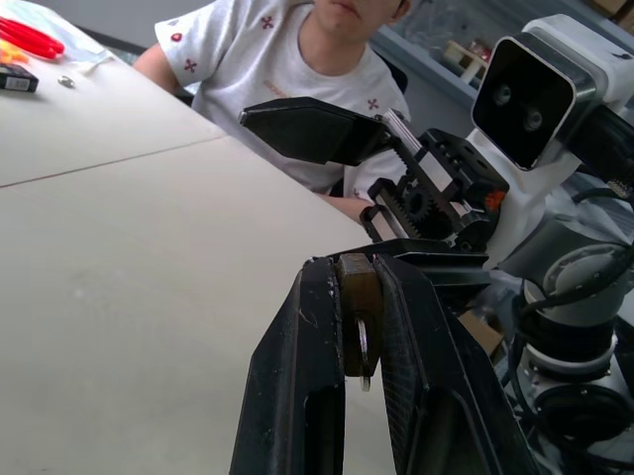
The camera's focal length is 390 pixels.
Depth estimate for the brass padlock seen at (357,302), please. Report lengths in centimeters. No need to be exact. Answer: Around 9 cm.
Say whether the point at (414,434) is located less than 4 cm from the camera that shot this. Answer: no
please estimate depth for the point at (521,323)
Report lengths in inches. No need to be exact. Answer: The camera is 11 in from the point at (521,323).
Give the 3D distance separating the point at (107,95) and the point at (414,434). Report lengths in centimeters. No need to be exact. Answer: Close to 60 cm.
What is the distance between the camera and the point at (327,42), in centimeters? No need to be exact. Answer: Roughly 72 cm.
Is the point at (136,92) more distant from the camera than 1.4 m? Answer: no
